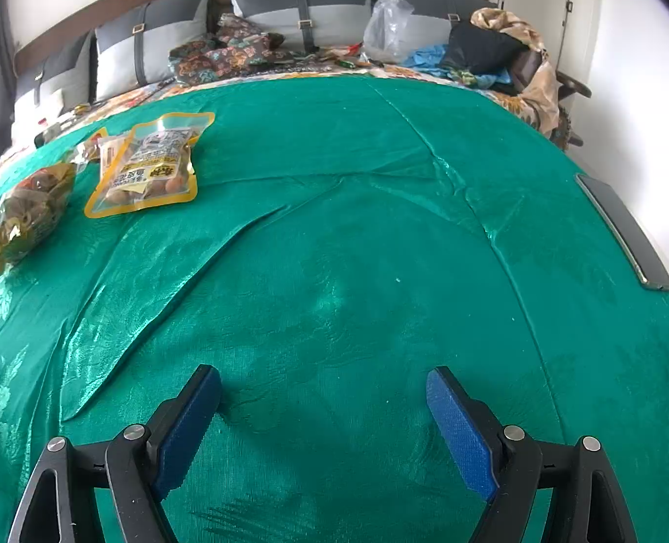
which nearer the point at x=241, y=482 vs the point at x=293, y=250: the point at x=241, y=482
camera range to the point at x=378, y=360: 123 mm
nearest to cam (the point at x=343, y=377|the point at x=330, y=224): the point at x=343, y=377
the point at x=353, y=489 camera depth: 88 mm
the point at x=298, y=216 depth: 184 mm
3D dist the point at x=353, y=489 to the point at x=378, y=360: 55 mm
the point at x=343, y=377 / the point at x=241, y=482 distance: 59 mm
